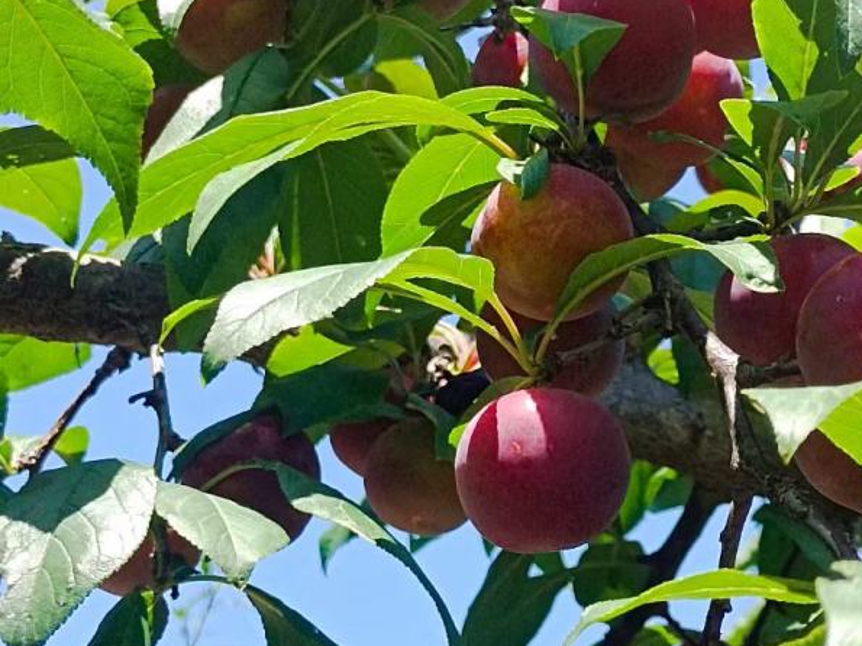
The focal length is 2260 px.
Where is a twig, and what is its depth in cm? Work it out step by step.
Position in the image: (73, 409)
Edges: (22, 471), (128, 348)
Apparent size = √((128 − 22)² + (471 − 348)²) = 162 px
Physical size ≈ 4.4 cm
Depth = focal length × physical size ÷ apparent size = 2260 × 4.4 ÷ 162 = 61.4 cm
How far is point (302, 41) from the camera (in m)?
0.59
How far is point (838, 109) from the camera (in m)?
0.49
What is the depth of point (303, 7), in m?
0.60
